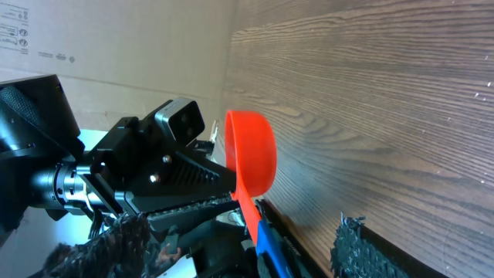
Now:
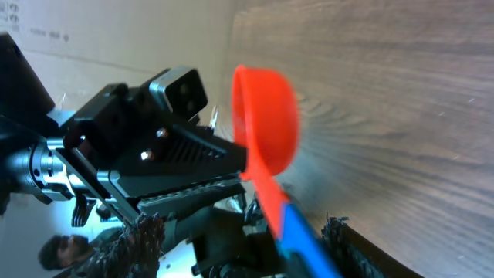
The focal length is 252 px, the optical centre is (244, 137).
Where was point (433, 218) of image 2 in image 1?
[421, 230]
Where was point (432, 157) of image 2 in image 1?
[417, 171]
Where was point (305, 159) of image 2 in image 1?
[301, 173]
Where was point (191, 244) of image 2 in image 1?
[191, 258]
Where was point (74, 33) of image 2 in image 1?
[79, 55]
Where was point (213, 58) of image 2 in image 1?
[212, 74]
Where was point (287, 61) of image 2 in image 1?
[282, 78]
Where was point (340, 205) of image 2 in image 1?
[334, 218]
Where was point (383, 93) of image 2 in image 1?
[371, 110]
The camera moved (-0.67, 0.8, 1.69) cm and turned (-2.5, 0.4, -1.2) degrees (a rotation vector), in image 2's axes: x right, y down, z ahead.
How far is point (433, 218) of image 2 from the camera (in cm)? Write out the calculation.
In image 1: (421, 230)
Lens distortion: small
Corrected for the turn = (421, 230) rotated by (2.5, -0.4, 1.2) degrees = (414, 221)
Disparity in x = 414 - 433 = -19 px
Pixels from centre = 414 - 244 = 170 px
Depth = (focal length * move right - pixels from centre * move ahead) / disparity = (252 * (-0.67) - 170 * 1.69) / (-19) = (-168.84 - 287.3) / (-19) = -456.14 / (-19) = 24.0 cm
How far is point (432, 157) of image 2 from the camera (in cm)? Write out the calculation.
In image 1: (417, 171)
Lens distortion: small
Corrected for the turn = (417, 171) rotated by (2.5, -0.4, 1.2) degrees = (413, 163)
Disparity in x = 413 - 432 = -19 px
Pixels from centre = 413 - 244 = 169 px
Depth = (focal length * move right - pixels from centre * move ahead) / disparity = (252 * (-0.67) - 169 * 1.69) / (-19) = (-168.84 - 285.61) / (-19) = -454.45 / (-19) = 23.9 cm
